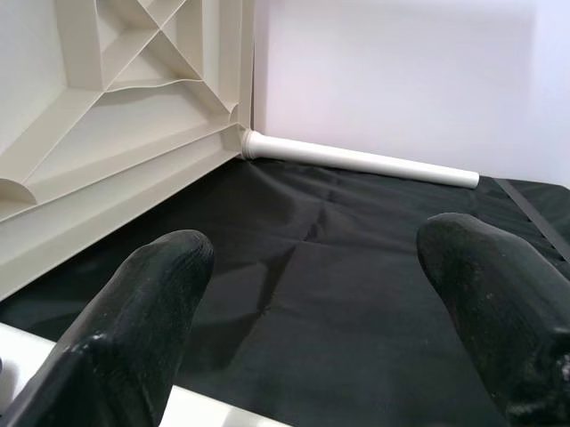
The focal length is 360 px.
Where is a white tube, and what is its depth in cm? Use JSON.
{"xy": [256, 144], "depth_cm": 60.9}
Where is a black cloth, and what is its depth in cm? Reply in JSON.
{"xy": [323, 328], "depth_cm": 27.3}
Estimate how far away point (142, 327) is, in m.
0.064
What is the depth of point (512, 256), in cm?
7.0
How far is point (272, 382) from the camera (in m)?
0.224
